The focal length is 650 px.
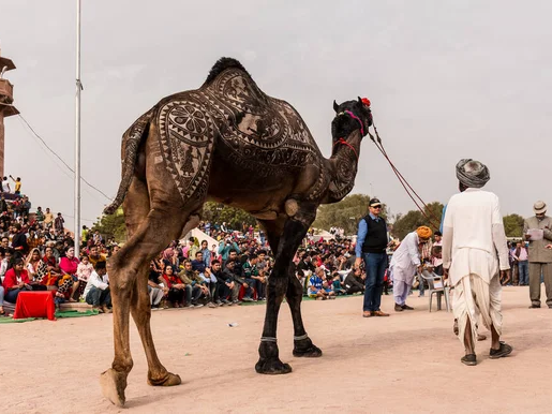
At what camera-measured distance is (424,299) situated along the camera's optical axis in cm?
1804

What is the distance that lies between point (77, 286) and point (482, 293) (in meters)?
11.8

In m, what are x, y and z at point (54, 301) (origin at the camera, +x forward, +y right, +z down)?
(14.20, -4.90, 2.10)

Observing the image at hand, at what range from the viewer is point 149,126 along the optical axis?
5.56 meters

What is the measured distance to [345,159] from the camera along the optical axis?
7636 millimetres

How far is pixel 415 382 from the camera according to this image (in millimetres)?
5581

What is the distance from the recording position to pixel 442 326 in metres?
10.2

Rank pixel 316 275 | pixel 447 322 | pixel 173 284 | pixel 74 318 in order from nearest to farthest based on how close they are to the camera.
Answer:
pixel 447 322
pixel 74 318
pixel 173 284
pixel 316 275

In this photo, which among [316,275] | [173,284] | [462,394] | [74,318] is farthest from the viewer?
[316,275]

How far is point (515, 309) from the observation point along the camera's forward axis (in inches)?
524

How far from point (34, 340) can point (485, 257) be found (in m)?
6.59

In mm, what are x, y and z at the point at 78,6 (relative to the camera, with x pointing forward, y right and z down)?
(26198, -8037, -8146)

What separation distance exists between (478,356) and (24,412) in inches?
185

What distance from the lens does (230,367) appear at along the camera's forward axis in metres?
6.55

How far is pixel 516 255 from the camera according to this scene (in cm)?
2669

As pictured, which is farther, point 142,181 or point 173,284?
point 173,284

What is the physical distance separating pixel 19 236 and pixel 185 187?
1601 cm

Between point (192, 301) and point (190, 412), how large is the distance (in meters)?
12.1

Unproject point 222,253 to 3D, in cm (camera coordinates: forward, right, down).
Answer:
(2013, -167, 145)

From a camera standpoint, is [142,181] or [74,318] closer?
[142,181]

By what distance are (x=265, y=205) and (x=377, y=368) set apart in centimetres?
195

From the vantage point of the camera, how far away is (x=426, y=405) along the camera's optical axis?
186 inches
